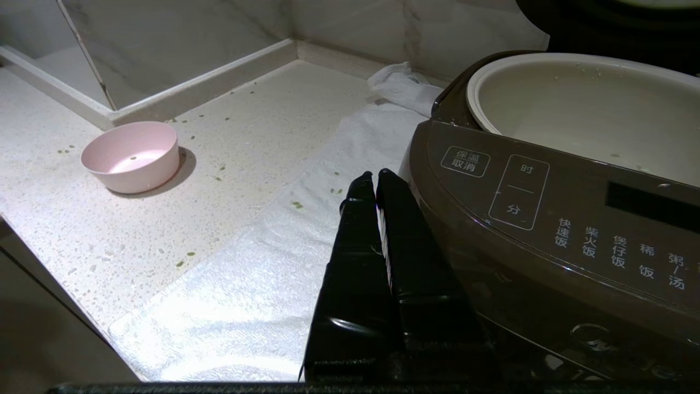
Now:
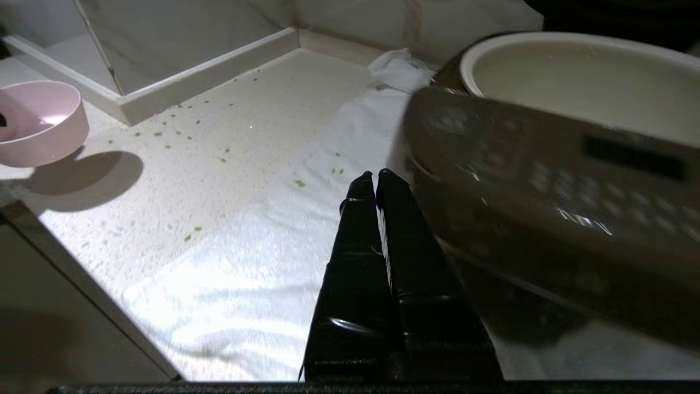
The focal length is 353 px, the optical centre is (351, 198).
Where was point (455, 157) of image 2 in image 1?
[466, 205]
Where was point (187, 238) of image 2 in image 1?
[179, 264]
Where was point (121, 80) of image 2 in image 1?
[113, 95]
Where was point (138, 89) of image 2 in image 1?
[131, 104]
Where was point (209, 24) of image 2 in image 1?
[205, 37]
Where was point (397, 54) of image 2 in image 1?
[397, 68]
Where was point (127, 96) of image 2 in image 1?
[120, 111]
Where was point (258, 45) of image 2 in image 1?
[255, 57]
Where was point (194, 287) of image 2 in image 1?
[186, 318]
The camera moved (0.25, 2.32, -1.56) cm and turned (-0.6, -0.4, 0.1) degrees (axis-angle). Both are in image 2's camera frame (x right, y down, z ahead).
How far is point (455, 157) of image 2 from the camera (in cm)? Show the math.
In image 1: (466, 205)
Lens distortion: small
Without the rotation = (466, 205) rotated by (0.6, 0.4, -0.1) degrees = (469, 201)
Disparity in y = 201 - 157 = 44 px
Pixels from centre = 201 - 198 = 3 px
Depth = (focal length * move down - pixels from centre * move ahead) / disparity = (353 * 2.32 - 3 * (-1.56)) / 44 = (818.96 - (-4.68)) / 44 = 823.64 / 44 = 18.7 cm
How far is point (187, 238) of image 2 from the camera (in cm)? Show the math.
In image 1: (179, 264)
Lens distortion: small
Without the rotation = (179, 264) rotated by (0.6, 0.4, -0.1) degrees = (182, 260)
Disparity in y = 260 - 238 = 22 px
Pixels from centre = 260 - 198 = 62 px
Depth = (focal length * move down - pixels from centre * move ahead) / disparity = (353 * 2.32 - 62 * (-1.56)) / 22 = (818.96 - (-96.72)) / 22 = 915.68 / 22 = 41.6 cm
